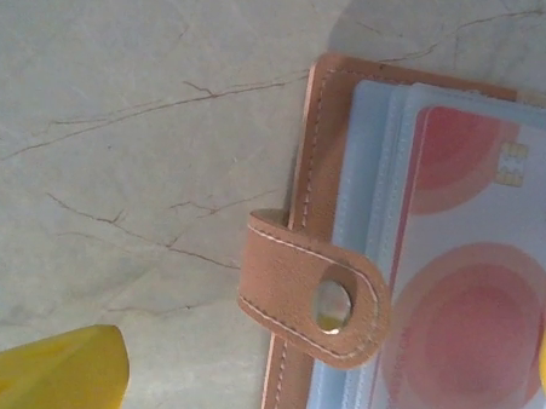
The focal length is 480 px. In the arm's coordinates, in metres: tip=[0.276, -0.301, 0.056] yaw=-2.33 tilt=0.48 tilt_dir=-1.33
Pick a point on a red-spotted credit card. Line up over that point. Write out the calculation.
Red-spotted credit card: pixel (481, 289)
Where the gripper would land: (329, 343)
Error right in the image ~ 0.047 m
Error up in the image ~ 0.002 m
Image right, in the arm's axes = (cos(yaw), sin(yaw)) = (cos(-2.33), sin(-2.33)) = (-0.688, -0.725)
Image up, in the arm's axes = (-sin(yaw), cos(yaw)) = (0.725, -0.688)
Move = error right * image right + error up * image up = 0.047 * (-0.688, -0.725) + 0.002 * (0.725, -0.688) = (-0.031, -0.035) m
New position = tip + move = (0.276, -0.301) + (-0.031, -0.035) = (0.245, -0.336) m
Length of the move = sqrt((-0.031)**2 + (-0.035)**2) = 0.047 m
Lined up already (within 0.02 m)? 0.047 >= 0.02, so no
